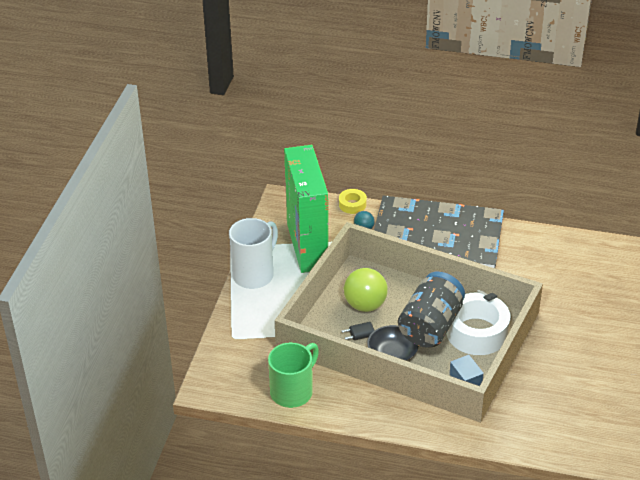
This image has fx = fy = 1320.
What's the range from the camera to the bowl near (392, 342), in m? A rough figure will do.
2.4
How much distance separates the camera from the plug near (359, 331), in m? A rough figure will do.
2.4
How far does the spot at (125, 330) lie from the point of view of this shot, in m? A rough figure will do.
2.9
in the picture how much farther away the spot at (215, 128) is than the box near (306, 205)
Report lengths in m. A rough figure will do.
1.8
